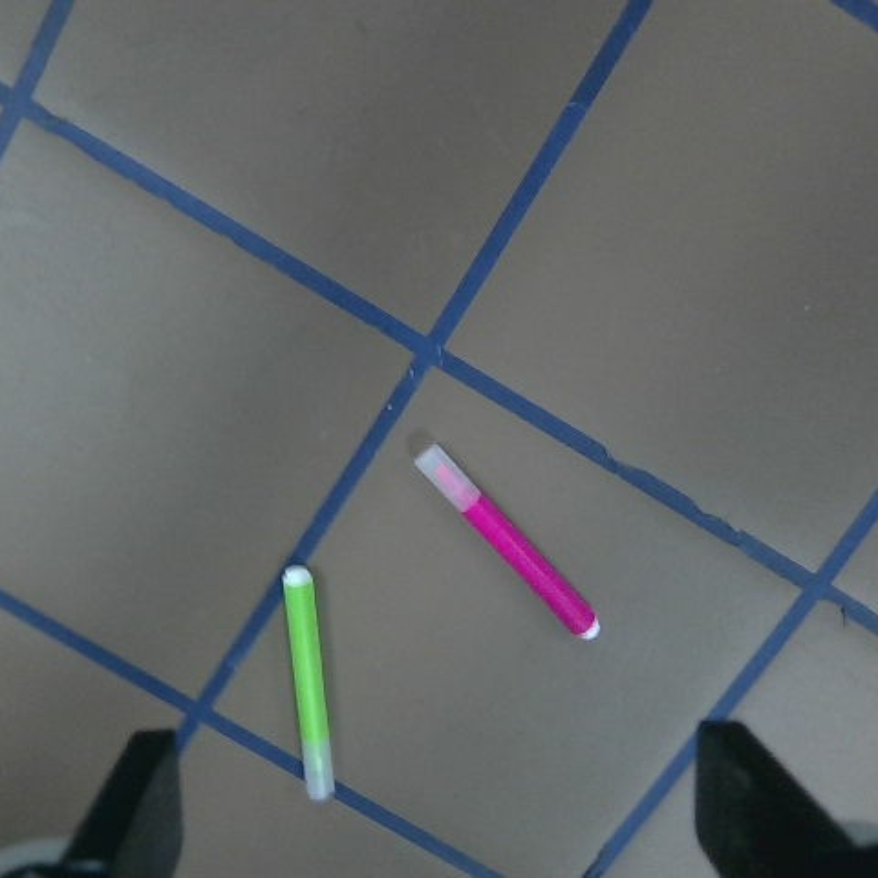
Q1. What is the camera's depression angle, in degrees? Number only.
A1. 79

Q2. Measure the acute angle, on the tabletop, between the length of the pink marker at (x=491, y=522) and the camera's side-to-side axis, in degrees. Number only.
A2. 48

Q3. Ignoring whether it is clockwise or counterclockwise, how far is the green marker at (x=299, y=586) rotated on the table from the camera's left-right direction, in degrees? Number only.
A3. 86

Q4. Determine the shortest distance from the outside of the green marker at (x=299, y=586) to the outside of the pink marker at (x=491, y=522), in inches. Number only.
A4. 3

